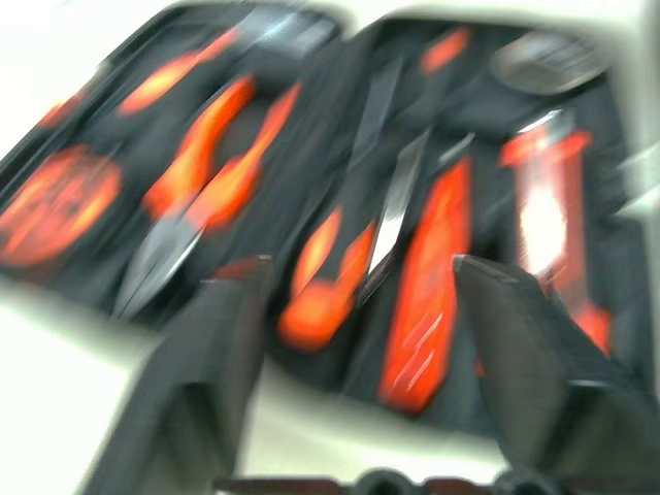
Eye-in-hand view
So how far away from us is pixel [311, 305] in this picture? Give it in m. It's 0.152m away.
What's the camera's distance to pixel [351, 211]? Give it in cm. Its depth is about 17.8cm.
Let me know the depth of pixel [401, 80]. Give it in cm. Roughly 23.4cm from the viewpoint.
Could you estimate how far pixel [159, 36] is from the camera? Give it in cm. 26.0cm or so.
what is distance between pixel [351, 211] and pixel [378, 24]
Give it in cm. About 15.4cm apart.
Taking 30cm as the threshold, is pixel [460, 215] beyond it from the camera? no
